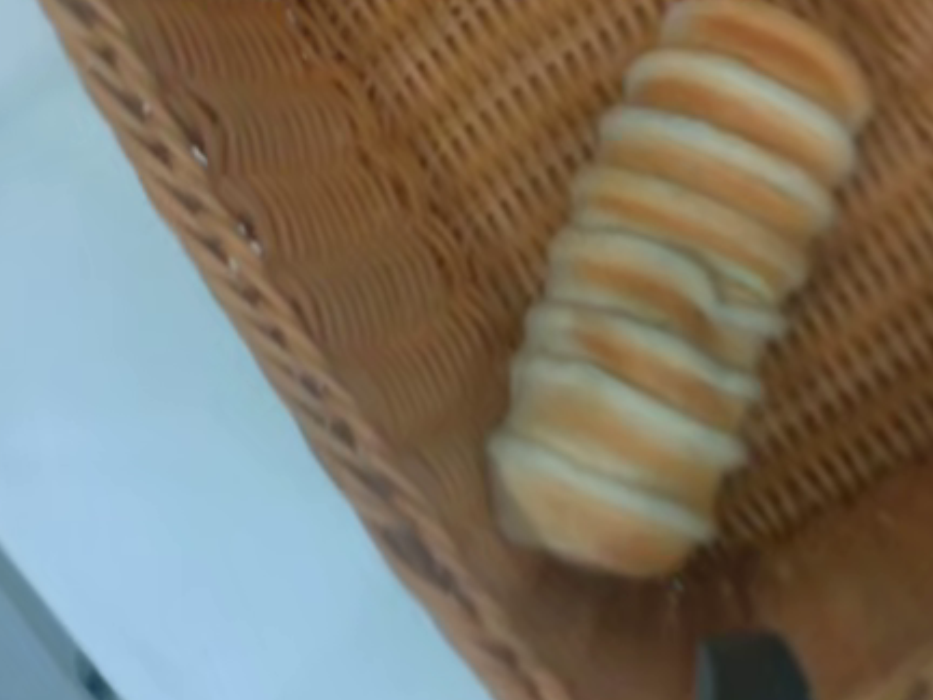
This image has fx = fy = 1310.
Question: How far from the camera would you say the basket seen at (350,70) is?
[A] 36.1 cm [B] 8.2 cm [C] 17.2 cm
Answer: [A]

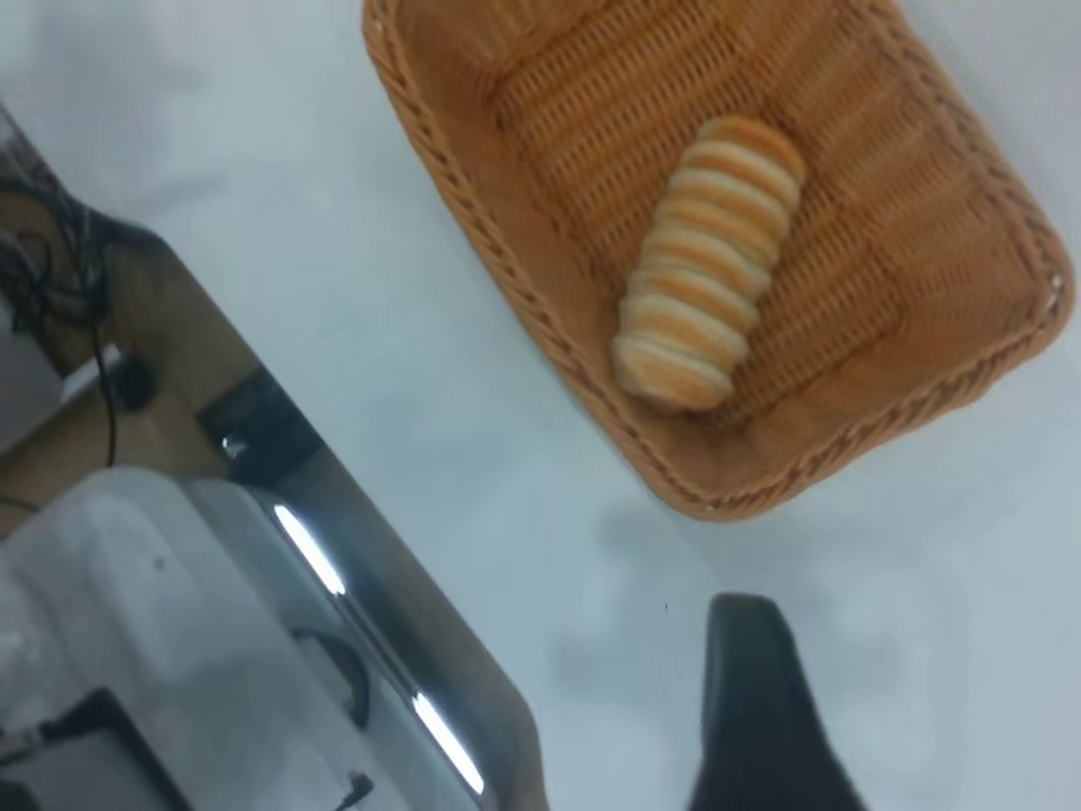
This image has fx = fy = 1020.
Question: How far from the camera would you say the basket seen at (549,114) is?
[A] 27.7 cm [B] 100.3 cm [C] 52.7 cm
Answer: [C]

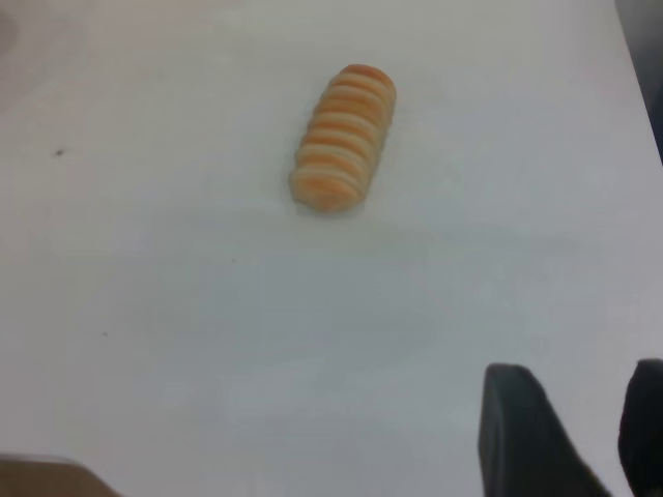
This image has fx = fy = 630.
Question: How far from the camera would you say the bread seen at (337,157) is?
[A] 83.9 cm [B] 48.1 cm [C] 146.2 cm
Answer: [B]

